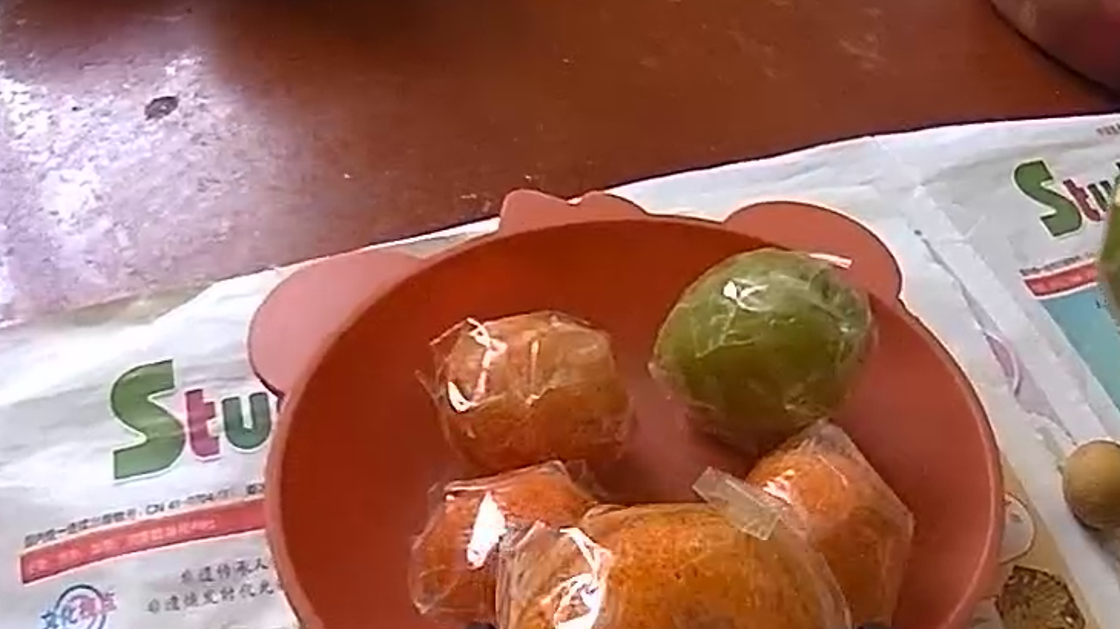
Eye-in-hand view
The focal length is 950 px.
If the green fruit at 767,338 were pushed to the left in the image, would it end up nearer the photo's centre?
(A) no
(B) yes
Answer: B
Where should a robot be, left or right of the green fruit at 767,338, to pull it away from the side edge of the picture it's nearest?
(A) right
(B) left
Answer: B
